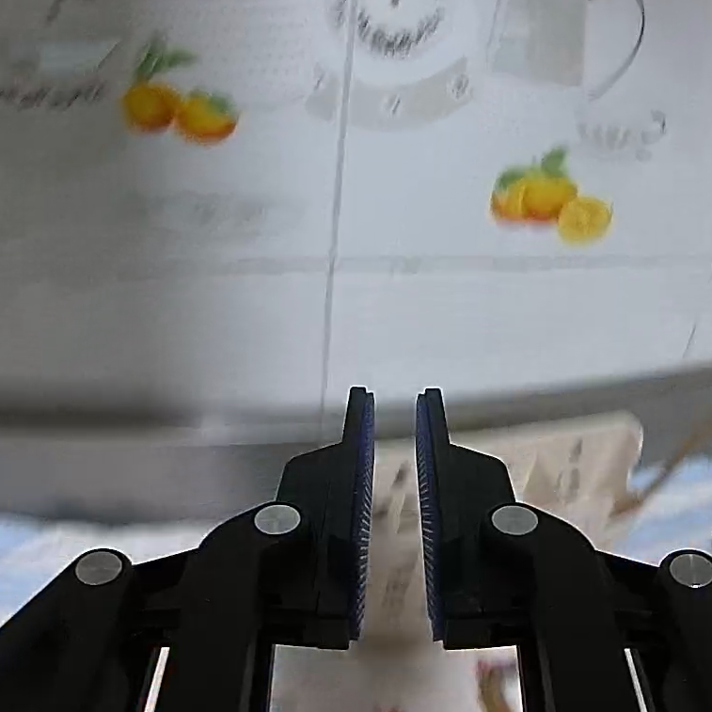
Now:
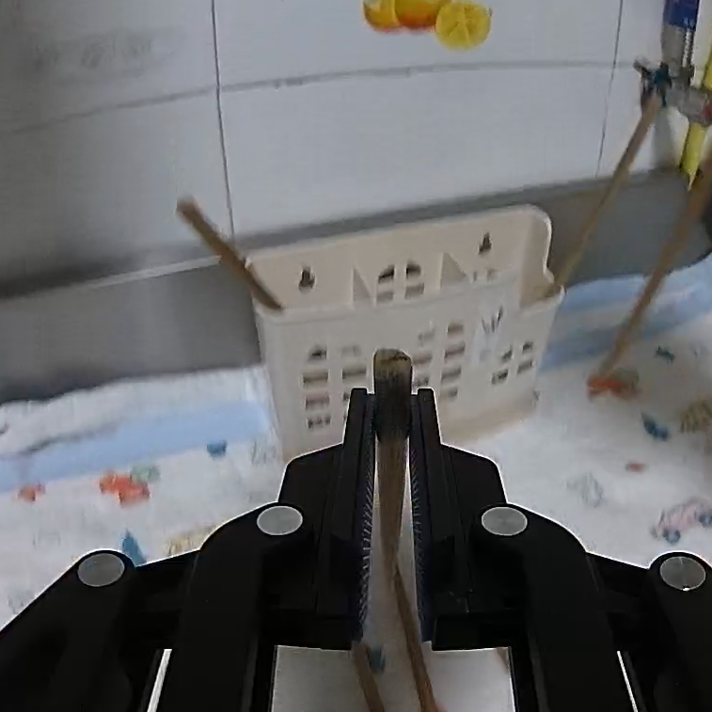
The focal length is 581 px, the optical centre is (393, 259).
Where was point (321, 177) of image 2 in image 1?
[420, 360]
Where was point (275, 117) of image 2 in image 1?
[385, 299]
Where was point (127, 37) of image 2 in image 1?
[242, 198]
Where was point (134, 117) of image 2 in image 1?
[239, 280]
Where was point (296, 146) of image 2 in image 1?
[401, 329]
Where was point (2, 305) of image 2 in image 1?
[73, 439]
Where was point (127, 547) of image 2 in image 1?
hidden
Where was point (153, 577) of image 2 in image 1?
on the gripper
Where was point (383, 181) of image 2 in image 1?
[480, 368]
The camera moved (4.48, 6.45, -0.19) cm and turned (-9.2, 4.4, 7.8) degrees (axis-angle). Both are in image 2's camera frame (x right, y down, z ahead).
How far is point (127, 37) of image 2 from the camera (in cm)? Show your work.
Match in image 1: (242, 198)
Lens distortion: too large to triangulate
Estimated depth: about 31.3 cm
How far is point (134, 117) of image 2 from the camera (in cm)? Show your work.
Match in image 1: (239, 280)
Lens distortion: too large to triangulate
Estimated depth: about 34.0 cm
